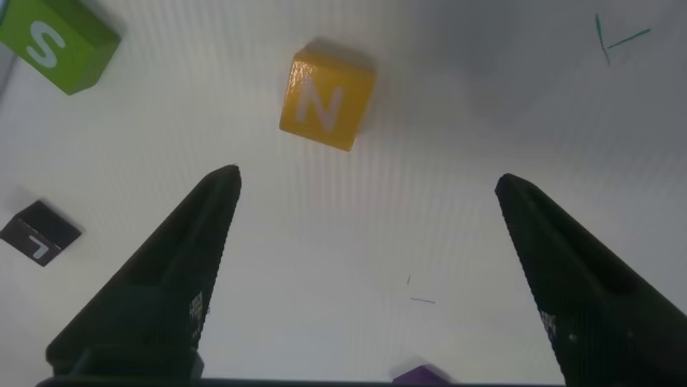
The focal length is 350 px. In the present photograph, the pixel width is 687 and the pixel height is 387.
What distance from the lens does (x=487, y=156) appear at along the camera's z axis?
0.146 m

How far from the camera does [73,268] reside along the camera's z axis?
23.4 centimetres

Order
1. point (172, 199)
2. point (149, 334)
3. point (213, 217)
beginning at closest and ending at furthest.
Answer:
1. point (149, 334)
2. point (213, 217)
3. point (172, 199)

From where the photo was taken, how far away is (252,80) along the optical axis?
14.3cm

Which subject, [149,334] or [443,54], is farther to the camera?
[443,54]

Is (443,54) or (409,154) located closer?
(443,54)

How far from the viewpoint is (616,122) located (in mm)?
130

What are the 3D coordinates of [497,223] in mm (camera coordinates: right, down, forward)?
(73, 12, 163)

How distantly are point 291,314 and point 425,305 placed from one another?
8.4 cm

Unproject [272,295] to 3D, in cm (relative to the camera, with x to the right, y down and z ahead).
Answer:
(-4.3, 6.0, 21.6)

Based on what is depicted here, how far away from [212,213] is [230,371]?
8.98 inches

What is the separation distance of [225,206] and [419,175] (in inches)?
3.35

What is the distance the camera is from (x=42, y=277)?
0.811ft

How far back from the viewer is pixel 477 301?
0.630 ft

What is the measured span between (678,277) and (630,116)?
0.093 meters

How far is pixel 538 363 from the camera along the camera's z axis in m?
0.213

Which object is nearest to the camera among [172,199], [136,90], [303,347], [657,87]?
[657,87]

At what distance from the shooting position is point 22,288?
0.849 ft

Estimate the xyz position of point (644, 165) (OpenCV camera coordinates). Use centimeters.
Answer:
(12.1, -1.3, 13.7)

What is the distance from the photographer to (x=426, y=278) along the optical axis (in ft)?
0.619

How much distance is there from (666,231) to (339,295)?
15.9cm

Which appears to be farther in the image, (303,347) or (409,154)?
(303,347)

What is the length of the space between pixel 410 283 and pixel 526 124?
10.0 centimetres
